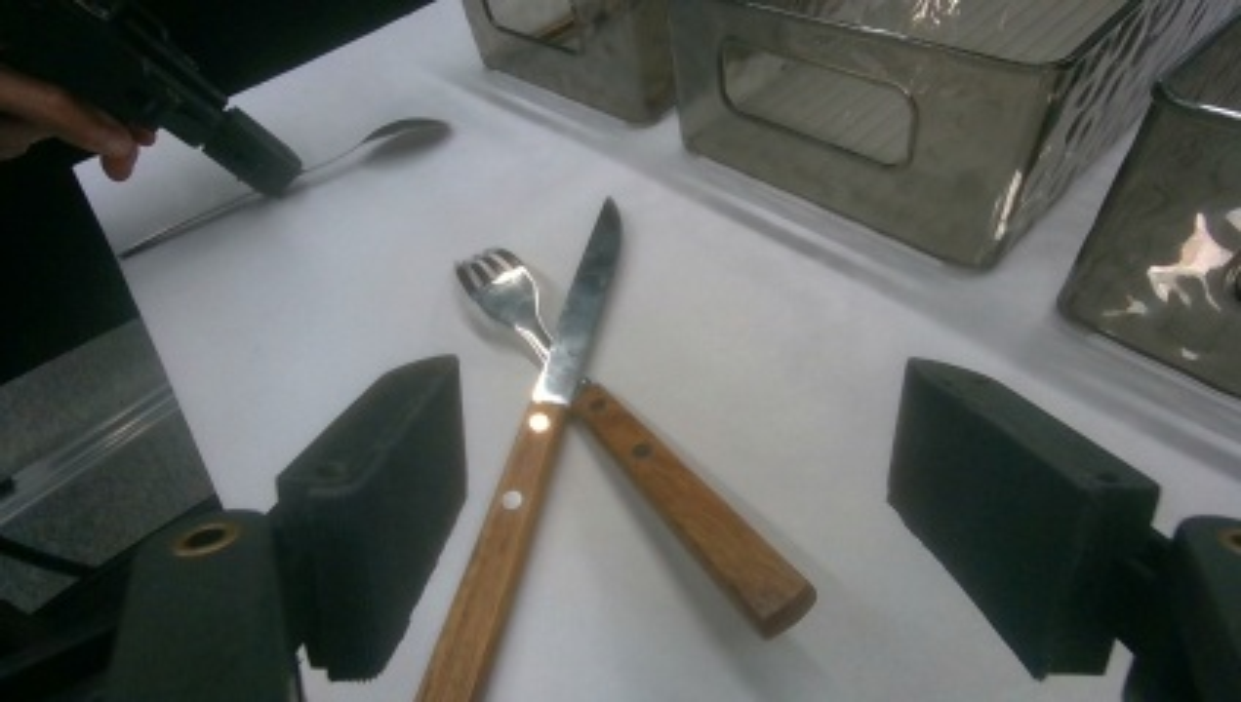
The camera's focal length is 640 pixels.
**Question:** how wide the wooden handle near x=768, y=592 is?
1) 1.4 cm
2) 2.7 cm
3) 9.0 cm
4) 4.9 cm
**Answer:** 1

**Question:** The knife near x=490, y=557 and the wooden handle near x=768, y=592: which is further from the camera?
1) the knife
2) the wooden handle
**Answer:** 1

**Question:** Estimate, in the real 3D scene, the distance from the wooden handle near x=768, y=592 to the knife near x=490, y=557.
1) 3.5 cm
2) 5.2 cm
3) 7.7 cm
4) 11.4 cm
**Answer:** 3

